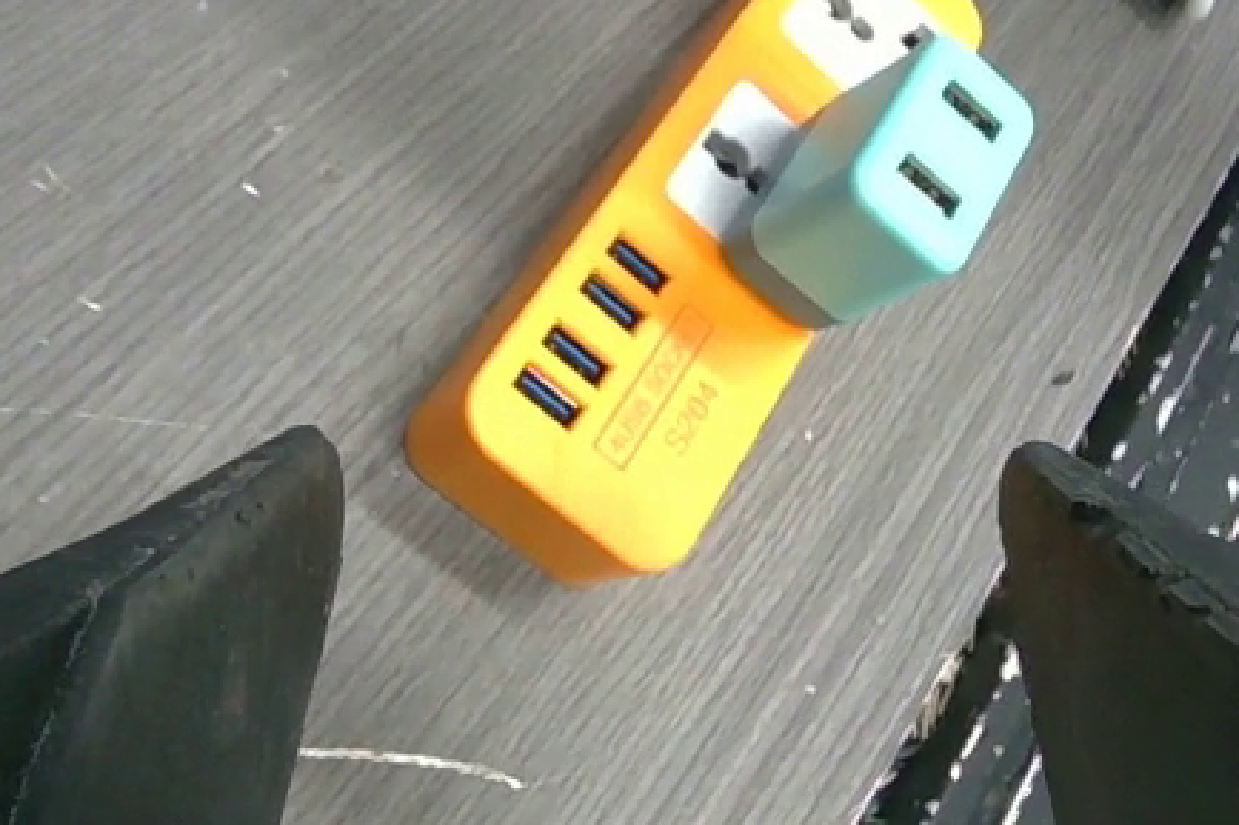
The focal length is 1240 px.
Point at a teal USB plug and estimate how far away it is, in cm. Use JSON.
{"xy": [869, 221], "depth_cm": 19.6}
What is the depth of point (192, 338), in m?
0.213
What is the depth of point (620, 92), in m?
0.269
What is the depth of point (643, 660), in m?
0.238
